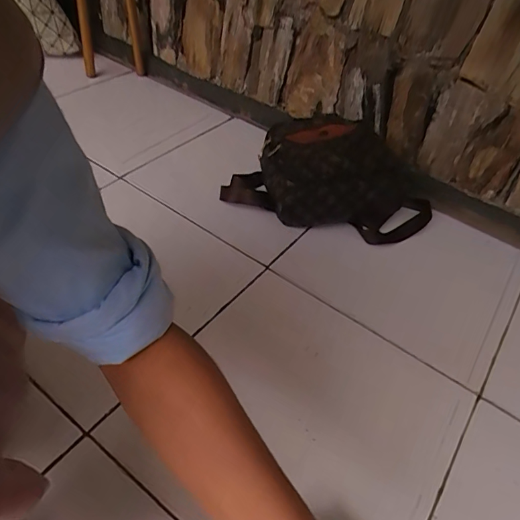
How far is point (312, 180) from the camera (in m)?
0.823
